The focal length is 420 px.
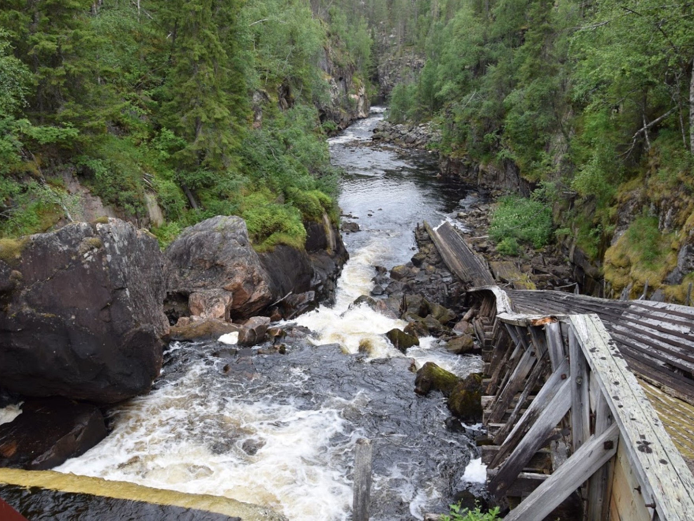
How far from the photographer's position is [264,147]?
22612 millimetres

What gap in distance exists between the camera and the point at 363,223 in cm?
3038

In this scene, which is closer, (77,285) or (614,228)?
(77,285)

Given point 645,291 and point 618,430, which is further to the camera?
point 645,291

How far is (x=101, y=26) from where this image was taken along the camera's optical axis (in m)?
16.7

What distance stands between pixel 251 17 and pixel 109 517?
27.8m

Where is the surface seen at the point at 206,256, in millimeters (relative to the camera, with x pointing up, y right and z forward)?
(140, -5261, 15672)

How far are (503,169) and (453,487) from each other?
108ft

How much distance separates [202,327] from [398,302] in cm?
870

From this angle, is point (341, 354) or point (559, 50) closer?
point (341, 354)

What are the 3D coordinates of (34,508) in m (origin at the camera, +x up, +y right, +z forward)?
(-3.83, -4.83, 6.39)

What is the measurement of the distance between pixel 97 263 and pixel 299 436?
5.94 m

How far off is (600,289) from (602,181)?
4344 mm

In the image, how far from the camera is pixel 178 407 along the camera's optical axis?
33.3 feet

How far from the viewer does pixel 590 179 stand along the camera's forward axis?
17.2m

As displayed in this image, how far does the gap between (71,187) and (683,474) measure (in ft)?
55.1

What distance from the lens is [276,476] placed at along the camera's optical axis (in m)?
8.24

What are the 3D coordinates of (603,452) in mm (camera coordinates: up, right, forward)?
(-1756, 2342, 3926)

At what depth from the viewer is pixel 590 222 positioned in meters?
18.9

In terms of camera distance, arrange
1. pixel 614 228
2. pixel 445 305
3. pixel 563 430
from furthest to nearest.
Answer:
pixel 445 305
pixel 614 228
pixel 563 430

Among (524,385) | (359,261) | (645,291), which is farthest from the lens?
(359,261)

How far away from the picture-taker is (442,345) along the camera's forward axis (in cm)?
1510

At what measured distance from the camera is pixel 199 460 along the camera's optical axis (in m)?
8.48
